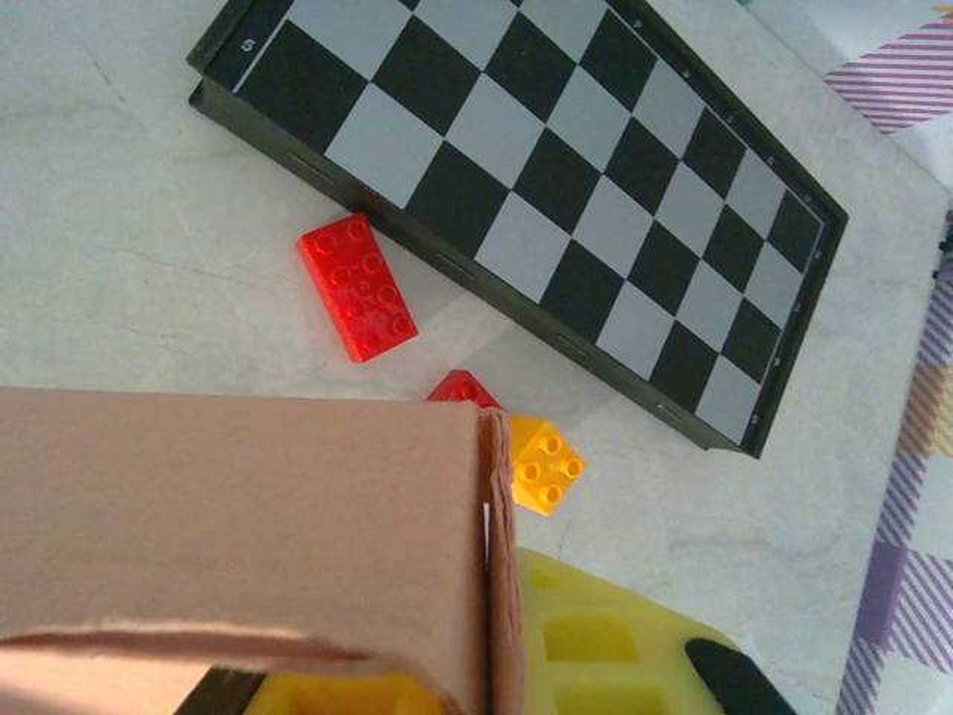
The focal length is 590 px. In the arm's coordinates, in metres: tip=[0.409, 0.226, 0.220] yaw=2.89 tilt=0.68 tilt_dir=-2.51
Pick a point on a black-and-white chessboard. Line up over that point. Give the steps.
Black-and-white chessboard: pixel (547, 148)
Going straight down, the gripper lands at: (280, 455)
Gap right in the image ≈ 0.119 m
Gap up in the image ≈ 0.147 m
Image right, in the arm's axes = (cos(yaw), sin(yaw)) = (cos(2.89), sin(2.89)) = (-0.969, 0.249)
Image up, in the arm's axes = (-sin(yaw), cos(yaw)) = (-0.249, -0.969)
Move = gap right × image right + gap up × image up = 0.119 × (-0.969, 0.249) + 0.147 × (-0.249, -0.969) = (-0.152, -0.113) m
New position = tip + move = (0.409, 0.226) + (-0.152, -0.113) = (0.257, 0.113) m
Distance to move = √((-0.152)² + (-0.113)²) = 0.189 m
Lined up to begin with (within 0.02 m)? 0.189 ≥ 0.02, so no
